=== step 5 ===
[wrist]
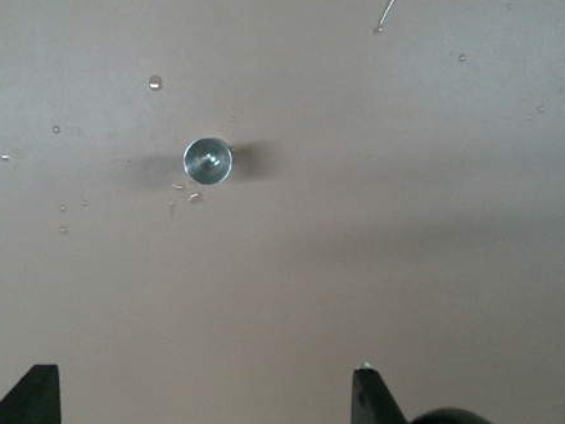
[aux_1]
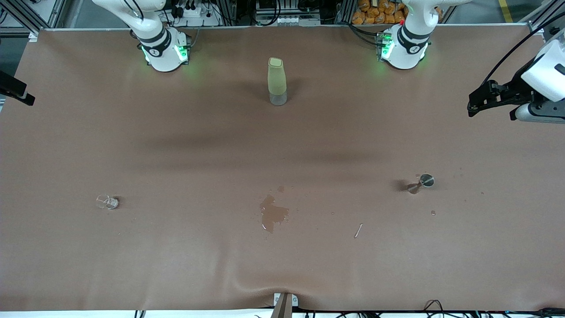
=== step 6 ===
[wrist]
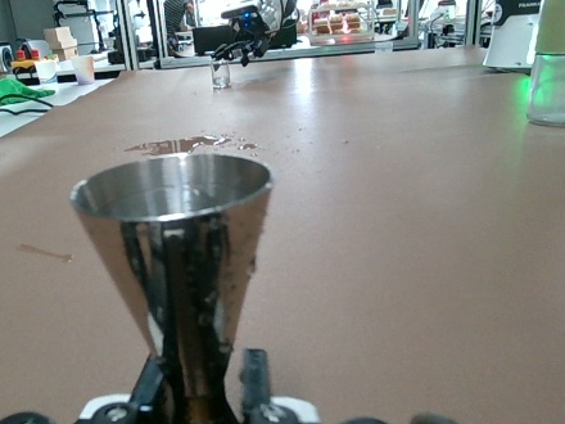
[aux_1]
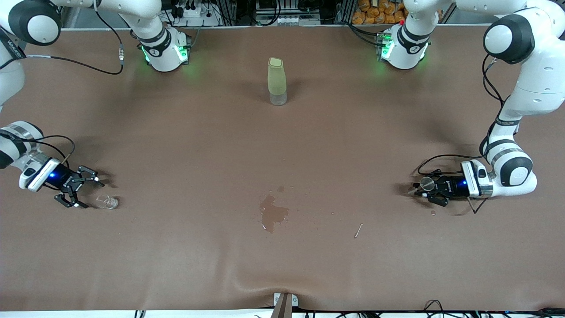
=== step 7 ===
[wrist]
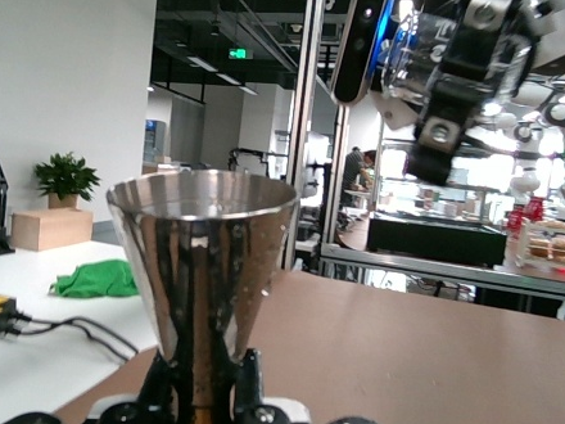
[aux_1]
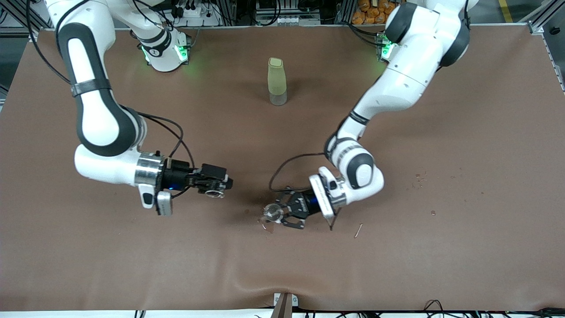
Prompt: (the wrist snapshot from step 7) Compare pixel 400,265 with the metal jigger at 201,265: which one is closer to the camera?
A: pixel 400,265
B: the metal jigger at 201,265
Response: B

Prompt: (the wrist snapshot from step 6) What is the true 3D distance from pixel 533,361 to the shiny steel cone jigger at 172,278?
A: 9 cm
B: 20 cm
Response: B

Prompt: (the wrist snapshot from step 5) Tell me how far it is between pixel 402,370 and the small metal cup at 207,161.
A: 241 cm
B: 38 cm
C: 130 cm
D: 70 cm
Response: B

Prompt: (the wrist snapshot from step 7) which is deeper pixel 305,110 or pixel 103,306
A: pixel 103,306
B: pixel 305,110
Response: B

